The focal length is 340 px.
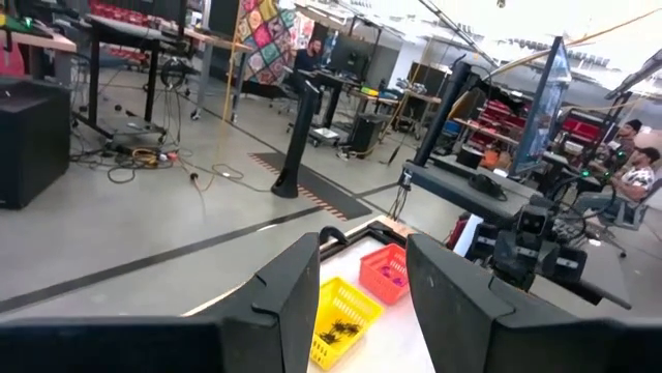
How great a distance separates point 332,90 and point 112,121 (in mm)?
2674

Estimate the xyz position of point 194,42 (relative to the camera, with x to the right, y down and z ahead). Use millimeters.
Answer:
(-1833, -1930, 4384)

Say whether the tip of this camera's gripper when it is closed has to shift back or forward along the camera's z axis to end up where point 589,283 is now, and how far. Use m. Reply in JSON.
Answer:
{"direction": "forward", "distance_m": 0.827}

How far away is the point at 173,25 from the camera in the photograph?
10.153 feet

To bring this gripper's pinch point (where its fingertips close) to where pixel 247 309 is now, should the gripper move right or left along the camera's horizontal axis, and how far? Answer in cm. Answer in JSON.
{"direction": "left", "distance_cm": 2.6}

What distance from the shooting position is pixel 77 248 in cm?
177.4

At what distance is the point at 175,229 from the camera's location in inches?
85.58

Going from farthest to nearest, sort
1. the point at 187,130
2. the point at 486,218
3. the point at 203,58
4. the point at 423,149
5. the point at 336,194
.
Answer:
1. the point at 203,58
2. the point at 187,130
3. the point at 336,194
4. the point at 423,149
5. the point at 486,218

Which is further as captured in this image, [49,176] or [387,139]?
[387,139]

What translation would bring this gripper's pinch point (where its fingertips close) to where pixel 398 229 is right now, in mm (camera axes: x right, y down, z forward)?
(189, 103, 922)

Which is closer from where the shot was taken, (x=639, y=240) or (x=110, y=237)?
(x=110, y=237)

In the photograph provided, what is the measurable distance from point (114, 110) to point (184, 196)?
1717 mm

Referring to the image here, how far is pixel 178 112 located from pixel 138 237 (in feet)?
8.642

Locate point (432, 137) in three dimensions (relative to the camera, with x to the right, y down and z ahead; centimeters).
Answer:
(37.1, -19.6, 125.7)

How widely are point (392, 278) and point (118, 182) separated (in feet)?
8.064

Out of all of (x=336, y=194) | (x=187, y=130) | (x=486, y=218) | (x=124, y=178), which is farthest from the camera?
(x=187, y=130)

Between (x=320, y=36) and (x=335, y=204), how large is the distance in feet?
10.257

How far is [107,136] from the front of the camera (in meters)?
2.928

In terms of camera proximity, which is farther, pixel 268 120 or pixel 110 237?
pixel 268 120

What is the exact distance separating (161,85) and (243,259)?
3275 mm

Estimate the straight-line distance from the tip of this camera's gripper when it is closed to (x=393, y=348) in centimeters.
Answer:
54.6

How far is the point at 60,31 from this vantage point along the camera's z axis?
97.00 inches

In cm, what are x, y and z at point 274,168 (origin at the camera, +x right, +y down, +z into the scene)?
(-63.6, -22.7, 359.6)

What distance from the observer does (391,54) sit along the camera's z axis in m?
5.063

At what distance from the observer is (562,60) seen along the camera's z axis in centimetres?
109.3

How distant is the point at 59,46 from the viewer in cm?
216.2

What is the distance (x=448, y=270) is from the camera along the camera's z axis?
7.8cm
